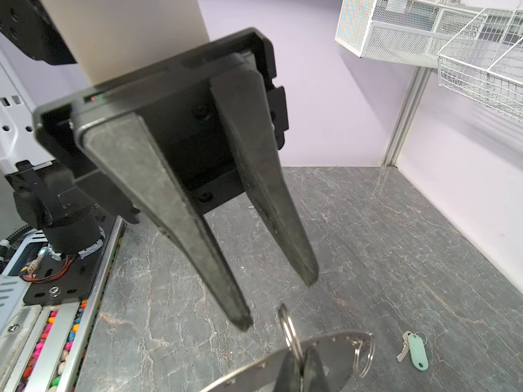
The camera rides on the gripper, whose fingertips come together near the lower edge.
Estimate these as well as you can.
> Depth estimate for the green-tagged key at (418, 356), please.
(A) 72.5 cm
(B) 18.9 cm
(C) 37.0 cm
C
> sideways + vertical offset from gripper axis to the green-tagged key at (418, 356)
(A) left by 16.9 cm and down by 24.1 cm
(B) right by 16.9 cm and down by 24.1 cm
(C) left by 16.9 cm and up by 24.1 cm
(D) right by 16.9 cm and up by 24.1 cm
B
